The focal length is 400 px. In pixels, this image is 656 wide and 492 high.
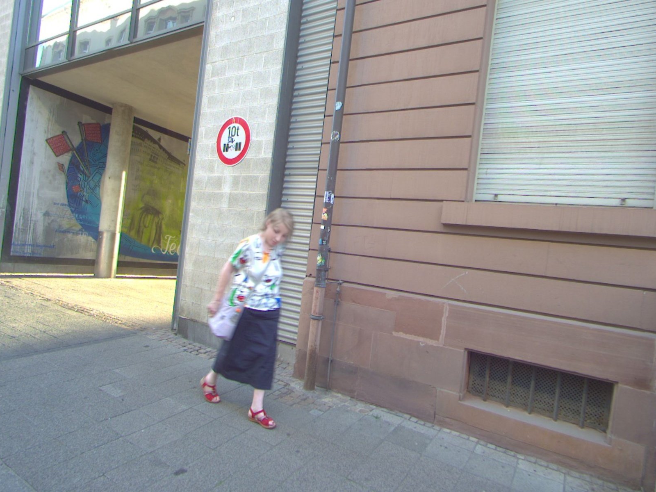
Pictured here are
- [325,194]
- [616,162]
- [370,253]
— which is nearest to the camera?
[616,162]

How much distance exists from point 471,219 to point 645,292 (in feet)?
4.17

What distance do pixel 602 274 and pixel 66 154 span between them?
11.0 meters

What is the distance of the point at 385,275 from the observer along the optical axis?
3.80 m

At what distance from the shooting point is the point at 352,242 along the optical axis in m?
3.99

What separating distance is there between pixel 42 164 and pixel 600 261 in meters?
10.9

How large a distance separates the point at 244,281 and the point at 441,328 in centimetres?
169

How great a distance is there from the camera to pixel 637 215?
2793 mm

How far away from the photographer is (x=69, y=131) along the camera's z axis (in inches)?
385

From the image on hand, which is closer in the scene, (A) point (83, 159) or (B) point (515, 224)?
(B) point (515, 224)

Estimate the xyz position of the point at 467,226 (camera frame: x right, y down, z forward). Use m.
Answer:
(1.16, -0.16, 3.37)

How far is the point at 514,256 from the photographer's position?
10.6 ft

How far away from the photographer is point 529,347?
3.06 metres

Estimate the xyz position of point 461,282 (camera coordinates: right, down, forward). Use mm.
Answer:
(1131, 295, 3414)

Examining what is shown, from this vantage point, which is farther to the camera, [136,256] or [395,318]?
[136,256]

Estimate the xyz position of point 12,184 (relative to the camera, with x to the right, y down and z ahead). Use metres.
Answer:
(-6.91, -1.29, 8.90)

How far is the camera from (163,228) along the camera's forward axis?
40.1ft

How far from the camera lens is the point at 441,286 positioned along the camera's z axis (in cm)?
351

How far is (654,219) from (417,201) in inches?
66.9

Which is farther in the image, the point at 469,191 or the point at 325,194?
the point at 325,194

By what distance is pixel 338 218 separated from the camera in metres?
4.09

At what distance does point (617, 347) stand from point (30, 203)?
11.0m

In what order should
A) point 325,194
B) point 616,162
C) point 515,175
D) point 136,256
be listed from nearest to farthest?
1. point 616,162
2. point 515,175
3. point 325,194
4. point 136,256
